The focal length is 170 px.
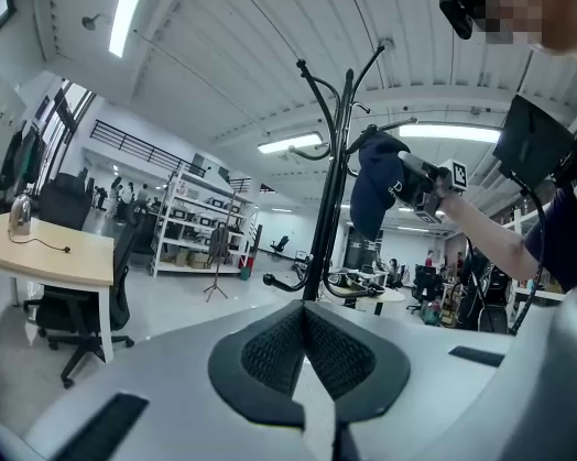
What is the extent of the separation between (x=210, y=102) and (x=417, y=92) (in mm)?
2663

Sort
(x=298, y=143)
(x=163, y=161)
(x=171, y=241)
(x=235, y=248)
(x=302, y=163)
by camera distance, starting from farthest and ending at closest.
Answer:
(x=163, y=161), (x=235, y=248), (x=302, y=163), (x=171, y=241), (x=298, y=143)

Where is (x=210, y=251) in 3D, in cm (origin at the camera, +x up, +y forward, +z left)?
(-29.9, 223.3, 108.5)

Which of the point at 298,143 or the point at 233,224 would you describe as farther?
the point at 233,224

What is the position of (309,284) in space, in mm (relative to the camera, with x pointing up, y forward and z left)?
(-120, 357, -46)

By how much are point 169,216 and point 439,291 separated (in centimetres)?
578.4

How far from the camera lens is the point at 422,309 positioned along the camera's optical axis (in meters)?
2.764

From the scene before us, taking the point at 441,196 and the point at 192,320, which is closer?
the point at 441,196

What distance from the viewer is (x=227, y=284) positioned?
3022 millimetres

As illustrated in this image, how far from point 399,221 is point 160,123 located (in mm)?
6298

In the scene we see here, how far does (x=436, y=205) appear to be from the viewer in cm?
27.8

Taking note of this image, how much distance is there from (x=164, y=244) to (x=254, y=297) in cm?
198.3

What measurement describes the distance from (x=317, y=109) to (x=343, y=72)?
548mm

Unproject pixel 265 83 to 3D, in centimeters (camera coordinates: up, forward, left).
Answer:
(172.5, 154.1, 29.5)

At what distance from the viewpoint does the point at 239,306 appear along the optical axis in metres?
2.274

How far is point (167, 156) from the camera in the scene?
18.894ft

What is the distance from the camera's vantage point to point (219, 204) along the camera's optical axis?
315.9 cm

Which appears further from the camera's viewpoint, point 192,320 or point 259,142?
point 259,142

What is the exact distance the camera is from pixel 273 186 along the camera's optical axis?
445.0 cm

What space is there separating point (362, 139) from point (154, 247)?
3.215 meters

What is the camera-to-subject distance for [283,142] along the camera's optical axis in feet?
7.110

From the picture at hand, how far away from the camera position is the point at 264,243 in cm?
577.4

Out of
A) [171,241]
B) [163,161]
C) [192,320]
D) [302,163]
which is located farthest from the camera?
[163,161]
